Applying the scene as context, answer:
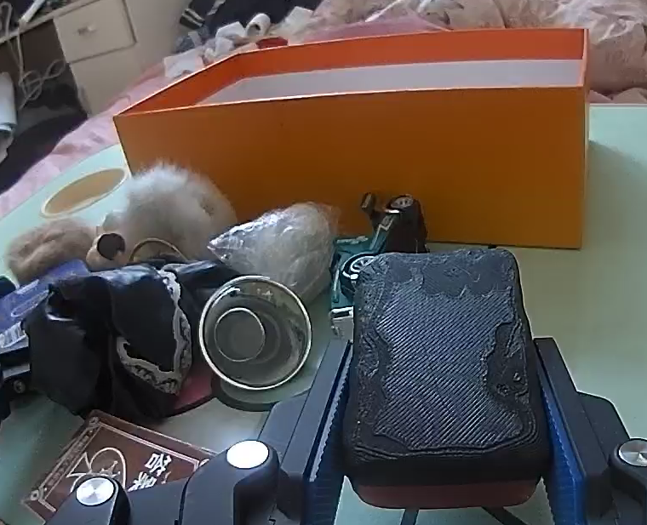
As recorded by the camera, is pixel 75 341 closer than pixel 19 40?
Yes

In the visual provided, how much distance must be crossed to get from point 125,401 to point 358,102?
13.6 cm

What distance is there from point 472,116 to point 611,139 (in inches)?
5.74

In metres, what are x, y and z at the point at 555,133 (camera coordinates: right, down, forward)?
(0.082, -0.046, 0.171)

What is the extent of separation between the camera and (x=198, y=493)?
2.78 inches

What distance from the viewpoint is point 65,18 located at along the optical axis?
1.438 metres

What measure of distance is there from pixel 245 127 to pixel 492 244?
0.389ft

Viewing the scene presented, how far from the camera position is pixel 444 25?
626 millimetres

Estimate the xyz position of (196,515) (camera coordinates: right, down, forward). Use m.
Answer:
(-0.019, 0.035, 0.067)

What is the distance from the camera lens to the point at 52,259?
0.242m

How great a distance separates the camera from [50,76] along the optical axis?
1696 millimetres

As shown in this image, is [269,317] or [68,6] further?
[68,6]

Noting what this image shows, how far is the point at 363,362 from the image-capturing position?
0.338 ft

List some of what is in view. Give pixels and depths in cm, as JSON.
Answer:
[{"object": "dark textured case", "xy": [445, 356], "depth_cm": 9.9}]

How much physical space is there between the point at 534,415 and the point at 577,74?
233mm

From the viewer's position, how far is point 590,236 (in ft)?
0.652

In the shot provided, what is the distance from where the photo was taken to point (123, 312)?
0.510ft

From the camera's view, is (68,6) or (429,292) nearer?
(429,292)
